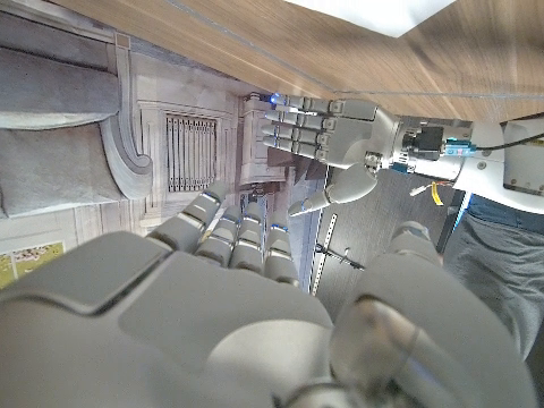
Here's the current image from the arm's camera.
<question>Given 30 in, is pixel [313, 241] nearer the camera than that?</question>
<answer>No</answer>
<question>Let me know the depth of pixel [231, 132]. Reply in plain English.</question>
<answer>I'd estimate 30.4 in.</answer>
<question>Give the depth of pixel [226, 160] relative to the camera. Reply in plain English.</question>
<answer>Somewhere near 30.8 in.</answer>
